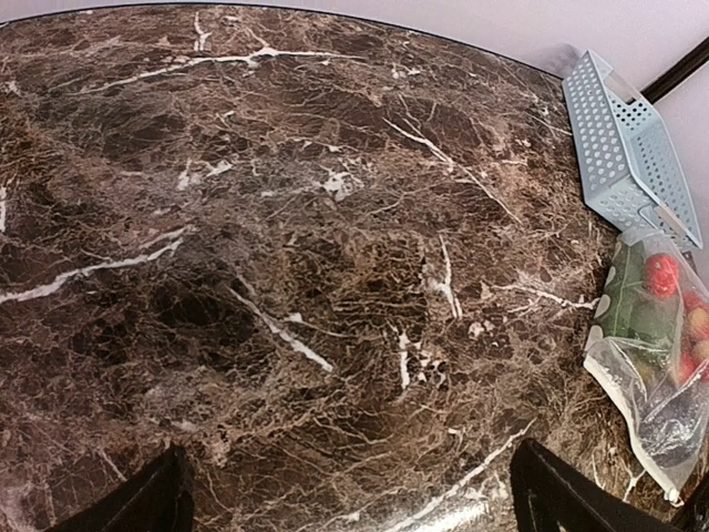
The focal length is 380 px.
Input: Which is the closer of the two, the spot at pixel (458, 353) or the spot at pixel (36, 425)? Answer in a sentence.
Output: The spot at pixel (36, 425) sits closer.
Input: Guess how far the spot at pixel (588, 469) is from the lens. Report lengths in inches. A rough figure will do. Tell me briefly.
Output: 11in from the camera.
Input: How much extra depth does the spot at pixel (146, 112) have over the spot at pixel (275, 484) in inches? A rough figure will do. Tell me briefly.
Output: Roughly 2in.
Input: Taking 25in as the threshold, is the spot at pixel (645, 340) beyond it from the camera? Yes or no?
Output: no
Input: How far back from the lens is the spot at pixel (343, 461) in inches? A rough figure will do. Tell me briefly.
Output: Approximately 9in.
